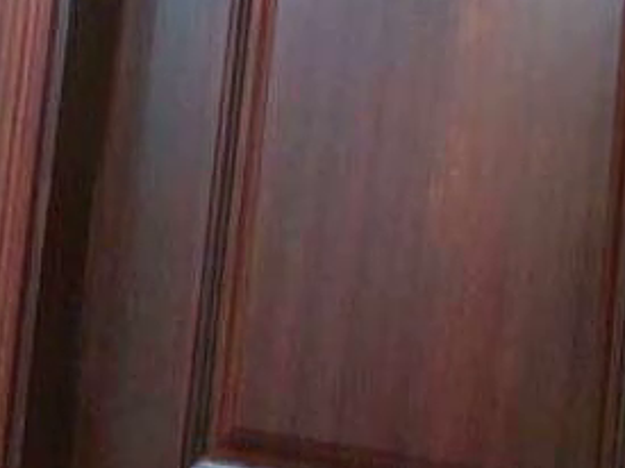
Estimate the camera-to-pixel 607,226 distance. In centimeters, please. Somewhere near 71 cm.
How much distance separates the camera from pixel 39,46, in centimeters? 66 cm.
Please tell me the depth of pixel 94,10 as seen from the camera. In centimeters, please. I'd estimate 72 cm.
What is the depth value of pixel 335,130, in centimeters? Estimated at 75 cm.
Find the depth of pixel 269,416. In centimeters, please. Looks like 71 cm.
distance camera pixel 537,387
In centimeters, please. 69 cm from the camera.
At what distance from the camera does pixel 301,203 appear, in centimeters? 74 cm, roughly.
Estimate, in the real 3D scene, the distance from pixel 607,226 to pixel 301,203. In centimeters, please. About 30 cm apart.
